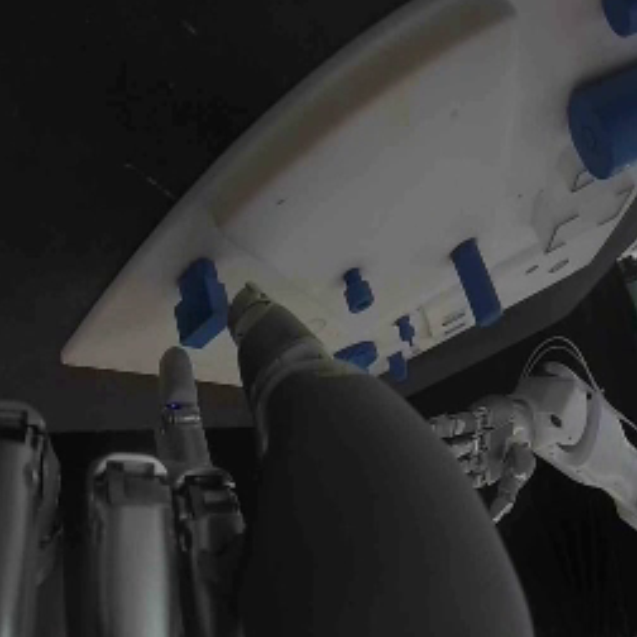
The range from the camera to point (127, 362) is 18 cm.
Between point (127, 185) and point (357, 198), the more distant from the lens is point (357, 198).
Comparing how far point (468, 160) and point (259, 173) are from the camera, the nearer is point (259, 173).
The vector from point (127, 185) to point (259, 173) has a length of 5 cm.
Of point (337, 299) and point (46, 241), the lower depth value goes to point (46, 241).
